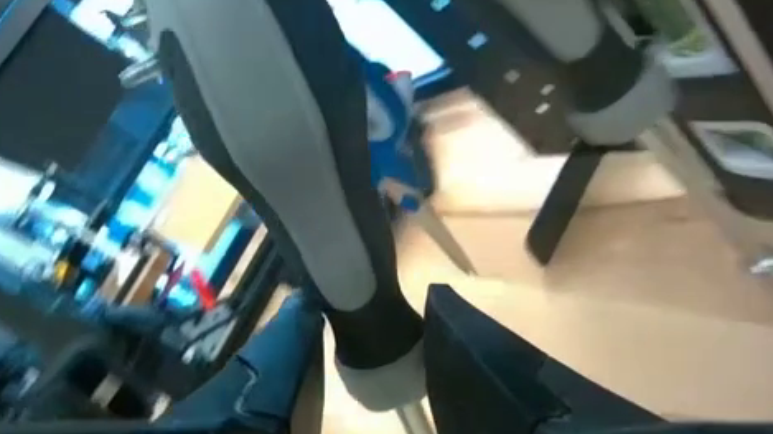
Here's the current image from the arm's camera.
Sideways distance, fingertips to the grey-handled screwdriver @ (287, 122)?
Left: 1.8 centimetres
